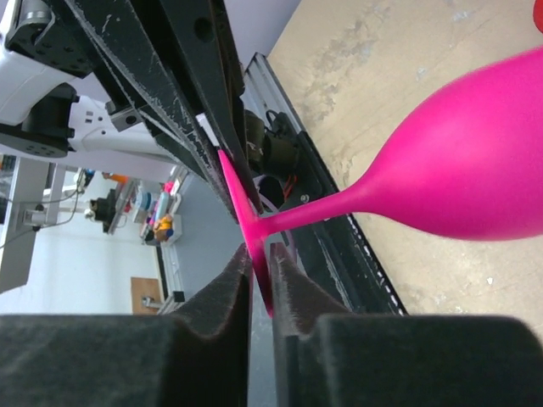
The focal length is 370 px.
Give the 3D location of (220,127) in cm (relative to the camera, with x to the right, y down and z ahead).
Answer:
(-2.2, -3.3, 15.9)

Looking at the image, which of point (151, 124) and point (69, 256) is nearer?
point (151, 124)

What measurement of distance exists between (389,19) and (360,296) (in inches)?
14.64

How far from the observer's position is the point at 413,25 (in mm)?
469

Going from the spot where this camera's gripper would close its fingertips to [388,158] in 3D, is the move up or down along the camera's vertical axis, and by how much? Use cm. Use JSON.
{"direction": "up", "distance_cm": 3.5}

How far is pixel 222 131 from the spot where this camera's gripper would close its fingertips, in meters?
0.05

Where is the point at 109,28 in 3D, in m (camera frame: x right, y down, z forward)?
(-0.063, -0.067, 0.141)

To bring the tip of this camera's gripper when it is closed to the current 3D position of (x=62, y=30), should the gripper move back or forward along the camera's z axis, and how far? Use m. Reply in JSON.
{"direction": "forward", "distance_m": 0.089}

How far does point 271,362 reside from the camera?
582mm

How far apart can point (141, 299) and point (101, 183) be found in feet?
4.36

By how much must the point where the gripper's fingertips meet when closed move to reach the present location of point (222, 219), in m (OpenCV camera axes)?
(-0.100, 0.016, 0.635)

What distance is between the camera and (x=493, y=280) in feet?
1.15

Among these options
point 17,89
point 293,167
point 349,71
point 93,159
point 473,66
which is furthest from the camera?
point 93,159

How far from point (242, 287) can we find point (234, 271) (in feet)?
0.04

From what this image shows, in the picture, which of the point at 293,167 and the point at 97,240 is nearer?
the point at 293,167

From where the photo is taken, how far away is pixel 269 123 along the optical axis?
70.2 cm

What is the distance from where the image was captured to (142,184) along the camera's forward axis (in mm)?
1376

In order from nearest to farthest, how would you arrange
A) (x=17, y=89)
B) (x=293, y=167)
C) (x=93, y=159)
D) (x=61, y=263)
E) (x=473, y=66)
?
(x=17, y=89) < (x=473, y=66) < (x=293, y=167) < (x=93, y=159) < (x=61, y=263)

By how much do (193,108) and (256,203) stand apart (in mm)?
51

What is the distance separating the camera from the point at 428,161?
136 millimetres

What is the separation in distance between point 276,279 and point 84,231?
311.0cm

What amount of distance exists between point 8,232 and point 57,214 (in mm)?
144

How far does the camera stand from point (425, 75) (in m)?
0.44

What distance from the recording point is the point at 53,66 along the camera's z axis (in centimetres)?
27.7

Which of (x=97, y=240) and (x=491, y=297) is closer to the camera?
(x=491, y=297)

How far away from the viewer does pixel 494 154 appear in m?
0.13

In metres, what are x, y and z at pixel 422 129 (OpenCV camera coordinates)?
(0.057, -0.028, 0.139)
